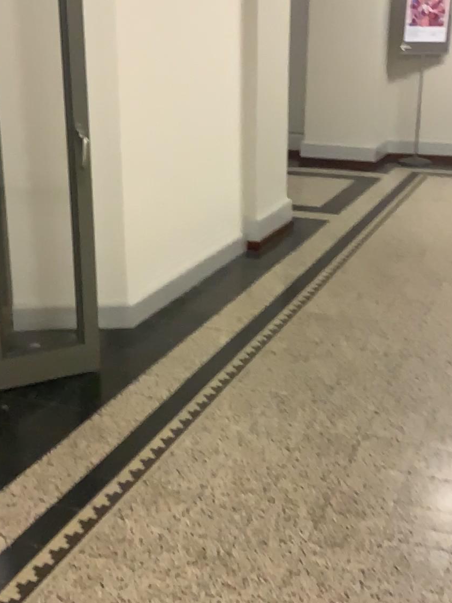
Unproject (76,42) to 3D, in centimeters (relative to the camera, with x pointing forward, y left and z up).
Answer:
(327, 58, 100)

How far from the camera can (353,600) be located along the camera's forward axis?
2.32 meters

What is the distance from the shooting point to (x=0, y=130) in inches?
153

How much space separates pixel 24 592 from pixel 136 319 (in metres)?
2.10

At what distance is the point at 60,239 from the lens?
4.06 m

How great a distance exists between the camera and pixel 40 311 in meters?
4.12

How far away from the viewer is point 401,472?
2.92 m

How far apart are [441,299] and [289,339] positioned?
1024mm

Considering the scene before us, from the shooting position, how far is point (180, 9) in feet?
14.4

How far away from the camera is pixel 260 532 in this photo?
261 centimetres

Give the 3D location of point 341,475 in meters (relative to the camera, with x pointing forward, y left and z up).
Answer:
(2.90, -0.38, -0.58)

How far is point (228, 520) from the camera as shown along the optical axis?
2.66m

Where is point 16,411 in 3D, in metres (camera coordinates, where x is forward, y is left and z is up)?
(3.35, 0.81, -0.42)

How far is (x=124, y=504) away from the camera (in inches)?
108
